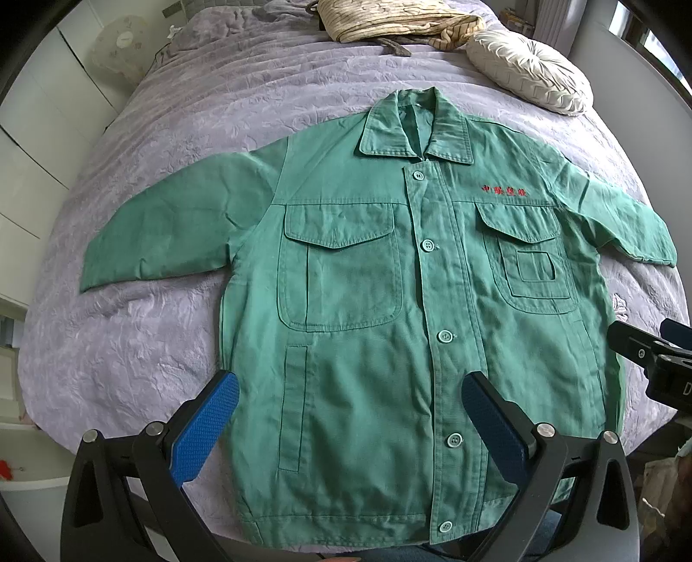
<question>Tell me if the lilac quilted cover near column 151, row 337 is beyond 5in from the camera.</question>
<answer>yes</answer>
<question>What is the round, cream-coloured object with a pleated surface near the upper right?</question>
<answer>It is a cushion.</answer>
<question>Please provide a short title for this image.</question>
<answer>Green work jacket laid on a bed</answer>
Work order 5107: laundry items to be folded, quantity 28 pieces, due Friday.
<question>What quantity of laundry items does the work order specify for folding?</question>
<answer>28 pieces</answer>
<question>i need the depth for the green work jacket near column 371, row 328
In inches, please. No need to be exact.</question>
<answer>about 10in</answer>
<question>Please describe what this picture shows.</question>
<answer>A green button-front work jacket with red lettering on the chest lies spread out on a lilac-covered bed, with the dark jaws of a gripper holding blue pads in the foreground.</answer>
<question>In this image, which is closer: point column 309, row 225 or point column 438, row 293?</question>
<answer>point column 438, row 293</answer>
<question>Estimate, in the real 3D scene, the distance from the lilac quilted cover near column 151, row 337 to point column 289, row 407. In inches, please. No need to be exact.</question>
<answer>about 8in</answer>
